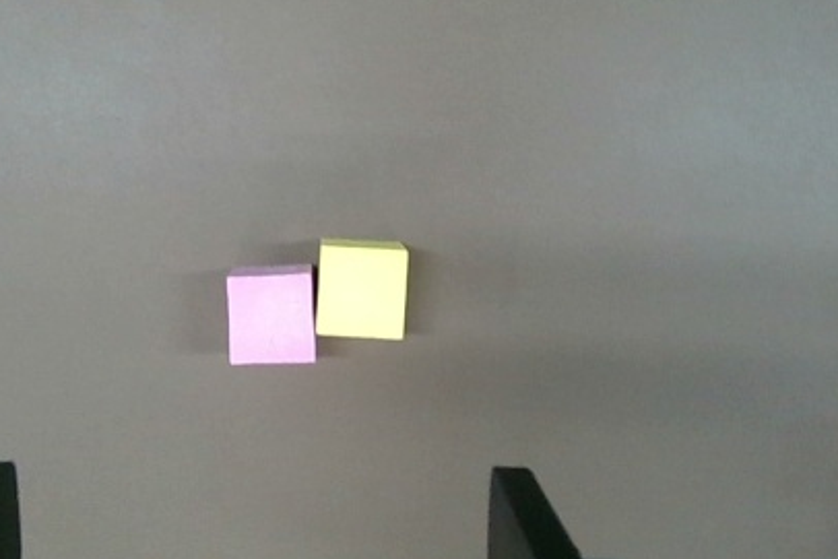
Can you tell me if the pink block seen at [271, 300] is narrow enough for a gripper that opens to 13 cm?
Yep.
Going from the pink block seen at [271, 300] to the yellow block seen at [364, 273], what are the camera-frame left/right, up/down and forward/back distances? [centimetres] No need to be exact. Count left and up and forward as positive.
[-6, +2, +0]
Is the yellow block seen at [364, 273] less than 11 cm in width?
Yep.
